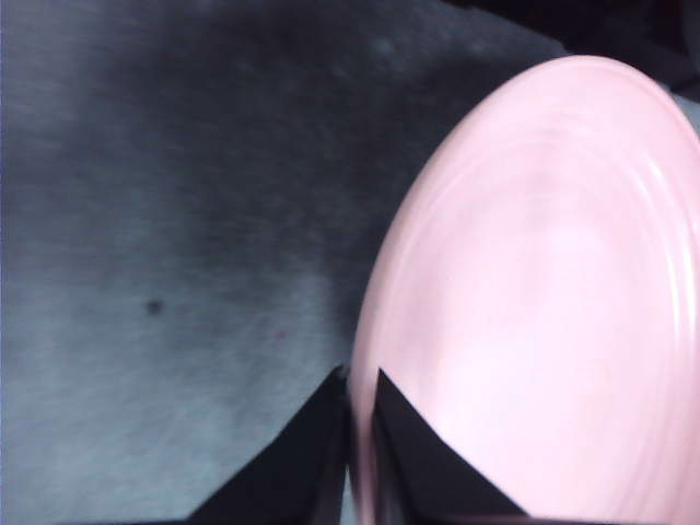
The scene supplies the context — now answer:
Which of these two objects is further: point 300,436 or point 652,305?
point 652,305

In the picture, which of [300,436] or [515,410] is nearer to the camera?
[300,436]

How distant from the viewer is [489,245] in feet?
0.55

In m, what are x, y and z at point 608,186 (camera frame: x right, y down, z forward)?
(0.097, -0.030, 0.194)

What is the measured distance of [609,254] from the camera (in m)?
0.20

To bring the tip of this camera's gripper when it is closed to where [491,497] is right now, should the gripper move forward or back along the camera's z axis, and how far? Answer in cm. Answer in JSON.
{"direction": "back", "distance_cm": 5.2}

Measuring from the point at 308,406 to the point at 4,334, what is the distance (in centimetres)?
10.5

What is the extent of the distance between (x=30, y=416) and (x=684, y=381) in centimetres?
26.1

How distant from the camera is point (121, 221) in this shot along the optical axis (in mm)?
158

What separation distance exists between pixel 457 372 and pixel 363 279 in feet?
0.18

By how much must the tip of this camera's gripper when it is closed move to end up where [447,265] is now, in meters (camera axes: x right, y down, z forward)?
(0.027, -0.029, 0.032)

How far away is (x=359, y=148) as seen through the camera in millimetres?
189

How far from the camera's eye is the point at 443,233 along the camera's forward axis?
0.15m

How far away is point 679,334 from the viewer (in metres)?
0.23

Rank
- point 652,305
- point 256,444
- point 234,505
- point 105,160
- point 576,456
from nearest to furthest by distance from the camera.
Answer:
point 234,505
point 105,160
point 256,444
point 576,456
point 652,305

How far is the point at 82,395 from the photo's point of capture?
6.11 inches

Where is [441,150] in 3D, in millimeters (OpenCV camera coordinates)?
(25, -34, 150)

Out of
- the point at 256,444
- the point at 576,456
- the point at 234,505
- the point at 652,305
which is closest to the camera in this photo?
the point at 234,505

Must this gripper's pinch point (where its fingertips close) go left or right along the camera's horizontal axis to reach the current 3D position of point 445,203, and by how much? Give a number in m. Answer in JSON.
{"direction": "right", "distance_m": 0.026}

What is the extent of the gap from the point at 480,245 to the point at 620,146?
0.243ft

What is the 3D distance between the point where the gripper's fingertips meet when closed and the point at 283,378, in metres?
0.07

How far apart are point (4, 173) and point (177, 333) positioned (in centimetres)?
6.9

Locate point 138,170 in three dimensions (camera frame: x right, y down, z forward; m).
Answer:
(-0.070, -0.030, 0.160)

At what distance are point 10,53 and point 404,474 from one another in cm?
16.0

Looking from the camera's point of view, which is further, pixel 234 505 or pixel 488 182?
pixel 488 182

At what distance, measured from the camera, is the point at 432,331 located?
0.15 meters

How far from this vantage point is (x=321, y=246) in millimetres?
184
